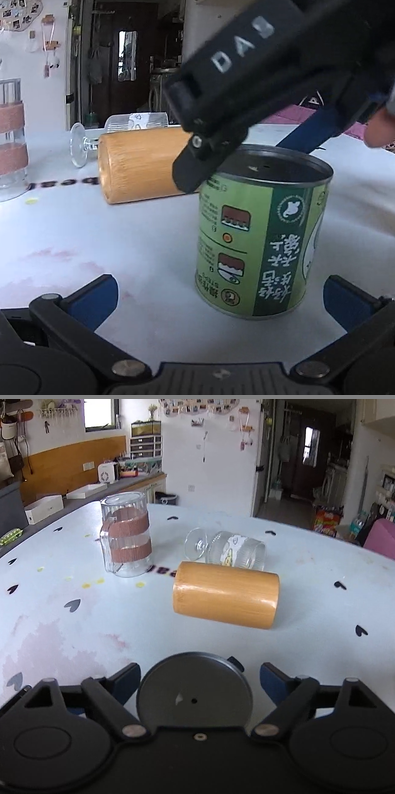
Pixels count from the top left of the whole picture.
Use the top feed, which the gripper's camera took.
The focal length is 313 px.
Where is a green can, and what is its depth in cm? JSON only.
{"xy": [258, 234], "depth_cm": 14.3}
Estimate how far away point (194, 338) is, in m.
0.151
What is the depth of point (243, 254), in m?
0.149
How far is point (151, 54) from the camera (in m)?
4.029
